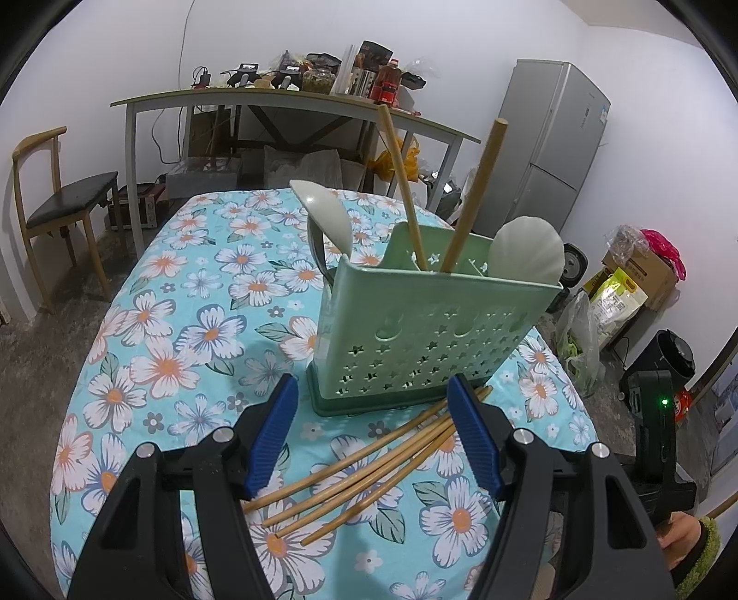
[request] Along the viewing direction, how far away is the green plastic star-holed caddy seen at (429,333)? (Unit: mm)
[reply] Around 183 mm
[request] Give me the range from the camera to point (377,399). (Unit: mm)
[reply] Around 225 mm
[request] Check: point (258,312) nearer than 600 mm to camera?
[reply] Yes
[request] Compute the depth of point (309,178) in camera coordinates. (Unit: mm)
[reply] Around 1243 mm
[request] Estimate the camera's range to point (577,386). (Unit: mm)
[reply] Around 1026 mm
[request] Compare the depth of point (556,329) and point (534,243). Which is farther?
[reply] Point (556,329)
